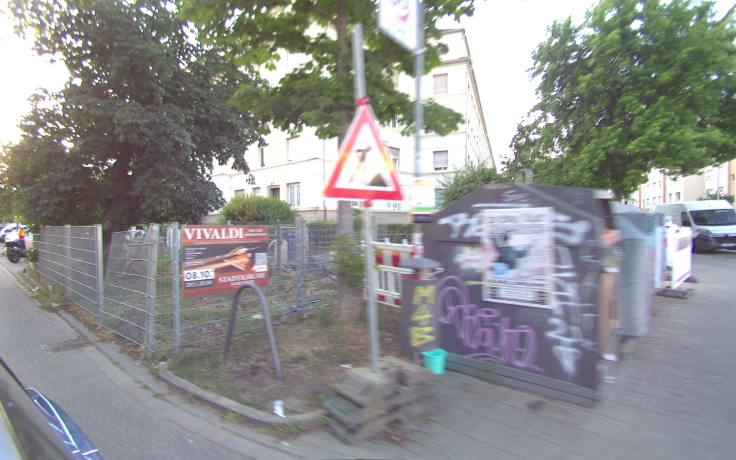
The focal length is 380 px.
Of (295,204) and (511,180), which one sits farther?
(295,204)

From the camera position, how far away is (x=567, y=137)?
17.5 metres

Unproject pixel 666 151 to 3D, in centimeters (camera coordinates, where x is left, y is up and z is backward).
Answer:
(-1093, 271, -1374)

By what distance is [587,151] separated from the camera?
15627mm

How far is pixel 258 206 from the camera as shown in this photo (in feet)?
64.3

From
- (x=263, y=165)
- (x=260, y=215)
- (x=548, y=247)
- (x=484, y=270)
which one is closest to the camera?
(x=548, y=247)

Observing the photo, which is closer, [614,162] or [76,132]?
[76,132]

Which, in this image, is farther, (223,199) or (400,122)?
(223,199)

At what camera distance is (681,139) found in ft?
43.9

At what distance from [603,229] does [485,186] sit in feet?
3.21

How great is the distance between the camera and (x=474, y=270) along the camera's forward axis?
3582 mm

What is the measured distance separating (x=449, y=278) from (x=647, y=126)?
45.5 feet

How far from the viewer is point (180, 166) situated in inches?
353

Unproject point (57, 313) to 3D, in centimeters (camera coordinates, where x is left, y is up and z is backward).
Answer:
(557, -151, -700)

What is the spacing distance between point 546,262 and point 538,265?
80 millimetres

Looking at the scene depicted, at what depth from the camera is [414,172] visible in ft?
10.7

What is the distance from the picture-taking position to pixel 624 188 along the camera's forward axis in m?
15.6

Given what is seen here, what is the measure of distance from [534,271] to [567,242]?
0.35m

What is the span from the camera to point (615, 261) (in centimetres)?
293

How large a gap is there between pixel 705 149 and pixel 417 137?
570 inches

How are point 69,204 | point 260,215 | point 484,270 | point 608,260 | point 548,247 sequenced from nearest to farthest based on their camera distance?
1. point 608,260
2. point 548,247
3. point 484,270
4. point 69,204
5. point 260,215

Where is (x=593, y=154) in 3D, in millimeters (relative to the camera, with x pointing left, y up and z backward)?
(-9307, 2908, -15396)

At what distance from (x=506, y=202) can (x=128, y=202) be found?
35.5ft
